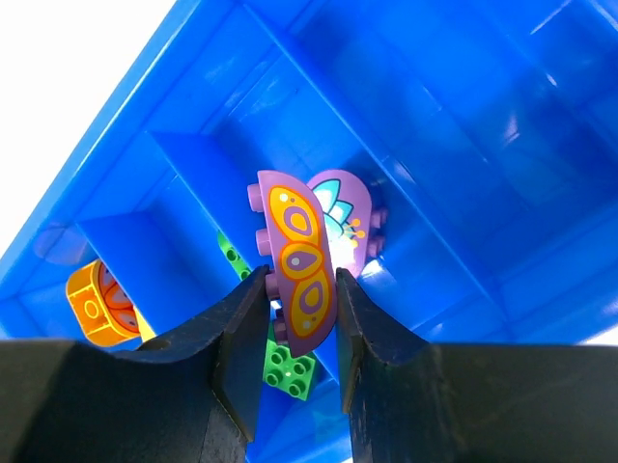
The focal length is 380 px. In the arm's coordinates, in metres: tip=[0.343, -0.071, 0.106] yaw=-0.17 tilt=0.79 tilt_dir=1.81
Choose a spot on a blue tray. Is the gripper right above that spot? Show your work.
Blue tray: at (470, 108)
Where the gripper would land: (302, 277)
Gap right in the image ≈ 0.058 m
Gap up in the image ≈ 0.073 m
Image right, in the arm's axes = (cos(yaw), sin(yaw)) = (cos(-0.17), sin(-0.17)) = (0.986, -0.169)
Image up, in the arm's axes = (-sin(yaw), cos(yaw)) = (0.169, 0.986)
Move = gap right × image right + gap up × image up = 0.058 × (0.986, -0.169) + 0.073 × (0.169, 0.986) = (0.070, 0.062) m
Target = tip + move = (0.343, -0.071) + (0.070, 0.062) = (0.413, -0.009) m
Length of the move = √(0.070² + 0.062²) = 0.094 m
Lined up (within 0.02 m)? 0.094 ≥ 0.02, so no
